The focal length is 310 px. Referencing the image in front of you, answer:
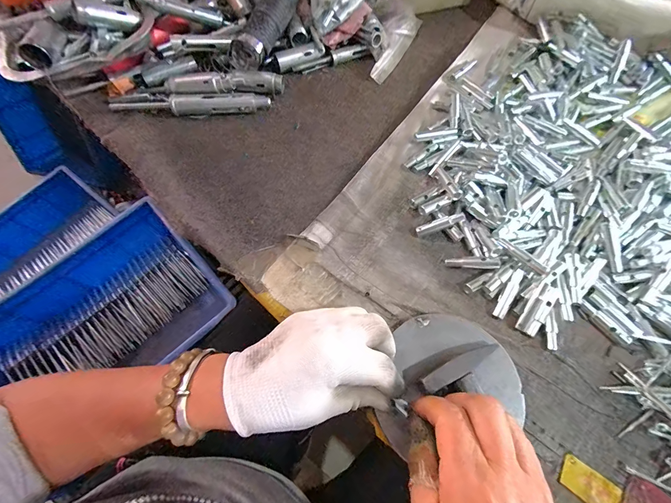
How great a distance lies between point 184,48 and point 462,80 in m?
0.372

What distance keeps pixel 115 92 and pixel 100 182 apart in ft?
2.132

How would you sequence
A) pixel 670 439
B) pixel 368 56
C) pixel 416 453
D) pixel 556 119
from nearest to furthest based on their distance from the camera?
pixel 416 453, pixel 670 439, pixel 556 119, pixel 368 56

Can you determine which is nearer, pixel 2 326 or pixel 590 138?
pixel 590 138

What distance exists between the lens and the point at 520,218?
0.327m

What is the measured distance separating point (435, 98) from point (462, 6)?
0.202 meters

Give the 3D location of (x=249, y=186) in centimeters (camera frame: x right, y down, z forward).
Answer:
(-10.0, -7.5, 36.5)

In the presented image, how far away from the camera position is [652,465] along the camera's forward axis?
256mm

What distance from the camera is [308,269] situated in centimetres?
31.9

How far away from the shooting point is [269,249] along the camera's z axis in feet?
1.086

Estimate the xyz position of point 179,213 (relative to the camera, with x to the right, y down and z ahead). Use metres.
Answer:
(-0.174, -0.042, 0.349)

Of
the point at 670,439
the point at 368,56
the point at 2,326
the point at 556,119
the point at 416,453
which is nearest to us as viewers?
the point at 416,453

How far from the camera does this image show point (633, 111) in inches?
15.80

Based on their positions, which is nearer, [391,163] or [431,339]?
[431,339]

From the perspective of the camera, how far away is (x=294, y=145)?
0.396 metres

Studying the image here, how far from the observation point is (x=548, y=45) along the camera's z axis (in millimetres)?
430

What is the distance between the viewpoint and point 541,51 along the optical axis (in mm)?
439

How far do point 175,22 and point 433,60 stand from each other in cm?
36.0

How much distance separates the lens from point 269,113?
413 mm

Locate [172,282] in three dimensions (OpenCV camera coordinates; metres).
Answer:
(-0.325, 0.061, 0.626)

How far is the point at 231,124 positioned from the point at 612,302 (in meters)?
0.464

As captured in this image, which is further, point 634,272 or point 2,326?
point 2,326

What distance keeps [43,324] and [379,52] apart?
2.359 feet
